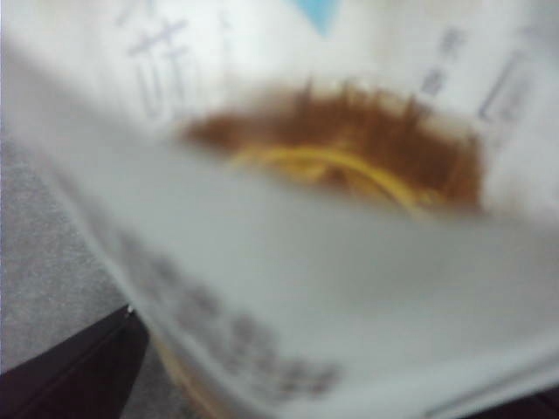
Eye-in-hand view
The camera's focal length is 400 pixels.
[INFO] camera depth of the spot at pixel [86, 281]: 192 mm.
[INFO] Distance (the spot at pixel [457, 281], the spot at pixel [415, 305]): 25 mm.
[INFO] depth reading for the spot at pixel [360, 276]: 167 mm.
[INFO] the spot at pixel [415, 305] camera range: 158 mm.
[INFO] the spot at pixel [457, 281] distance to camera: 168 mm.
[INFO] d(the spot at pixel [86, 281], the spot at pixel [213, 208]): 73 mm.
[INFO] shallower of the spot at pixel [355, 292] and the spot at pixel [20, 157]: The spot at pixel [355, 292].
